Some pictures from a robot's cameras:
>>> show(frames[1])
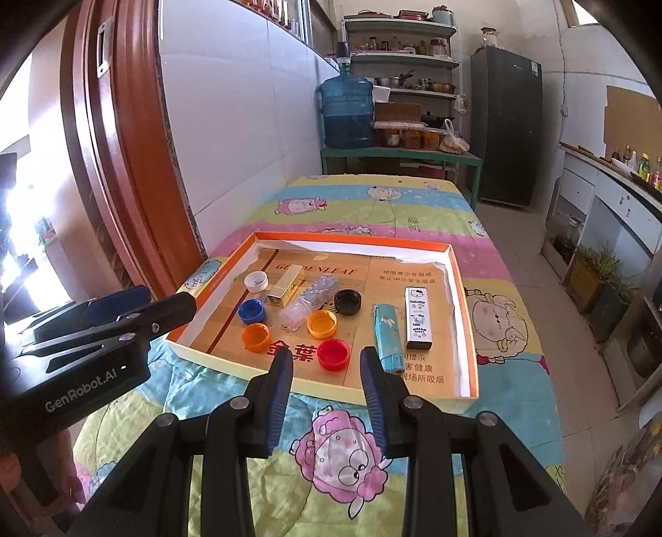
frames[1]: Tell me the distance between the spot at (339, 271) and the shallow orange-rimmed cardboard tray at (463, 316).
17.3 cm
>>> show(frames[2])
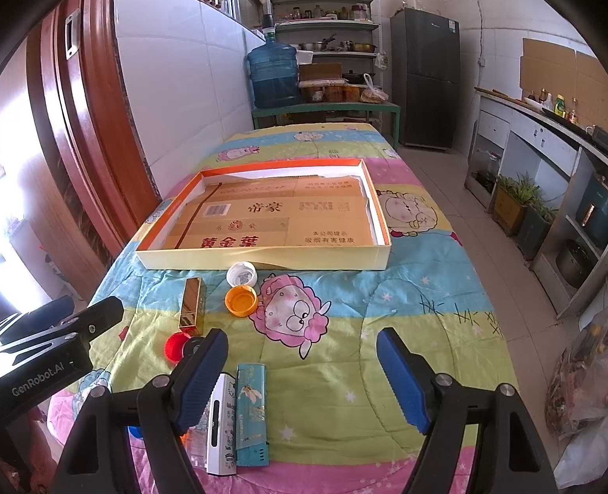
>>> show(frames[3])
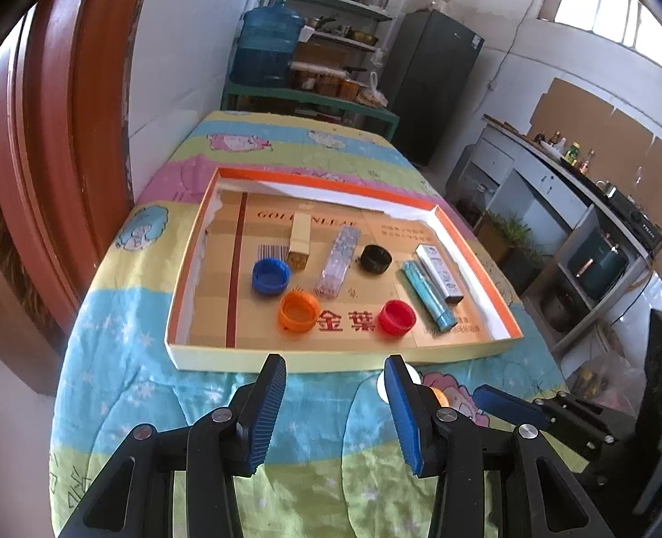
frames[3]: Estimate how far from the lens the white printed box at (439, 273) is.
28.4 cm
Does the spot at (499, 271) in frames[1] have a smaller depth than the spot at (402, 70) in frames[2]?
yes
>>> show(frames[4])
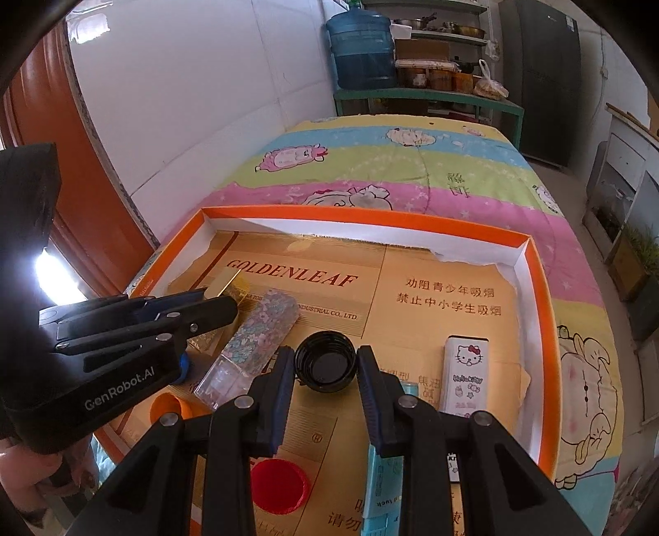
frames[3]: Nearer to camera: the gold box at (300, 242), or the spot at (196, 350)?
the spot at (196, 350)
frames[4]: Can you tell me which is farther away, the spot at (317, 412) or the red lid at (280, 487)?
the spot at (317, 412)
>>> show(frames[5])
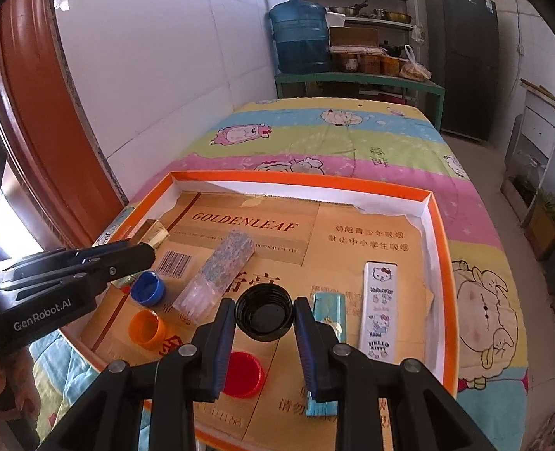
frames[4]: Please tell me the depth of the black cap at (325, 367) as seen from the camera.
11.8 cm
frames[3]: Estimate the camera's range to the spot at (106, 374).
13.0 cm
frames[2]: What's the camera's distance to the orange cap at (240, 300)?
22.1 cm
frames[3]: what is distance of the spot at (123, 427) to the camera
11.2 cm
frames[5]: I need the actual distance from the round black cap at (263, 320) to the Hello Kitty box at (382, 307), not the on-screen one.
8.2 cm
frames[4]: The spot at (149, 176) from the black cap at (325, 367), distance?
32.0 cm
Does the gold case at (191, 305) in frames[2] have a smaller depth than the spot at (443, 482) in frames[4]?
no
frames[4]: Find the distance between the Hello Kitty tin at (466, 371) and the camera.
11.2 cm
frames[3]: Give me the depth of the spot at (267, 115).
63.4 cm
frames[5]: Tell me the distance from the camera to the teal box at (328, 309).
14.6 cm
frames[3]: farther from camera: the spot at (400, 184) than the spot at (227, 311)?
yes
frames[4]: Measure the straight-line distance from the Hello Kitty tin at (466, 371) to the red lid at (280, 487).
11.2 cm
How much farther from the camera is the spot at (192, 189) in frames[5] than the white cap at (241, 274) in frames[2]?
4.4 cm
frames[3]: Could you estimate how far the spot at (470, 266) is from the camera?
30.7 cm
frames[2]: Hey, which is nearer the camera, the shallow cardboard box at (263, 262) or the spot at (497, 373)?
the spot at (497, 373)
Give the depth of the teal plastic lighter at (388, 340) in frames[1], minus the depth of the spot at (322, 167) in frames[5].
-6.2 cm
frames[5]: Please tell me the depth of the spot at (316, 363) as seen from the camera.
7.1 cm
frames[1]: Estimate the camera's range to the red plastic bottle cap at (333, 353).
23.8 cm
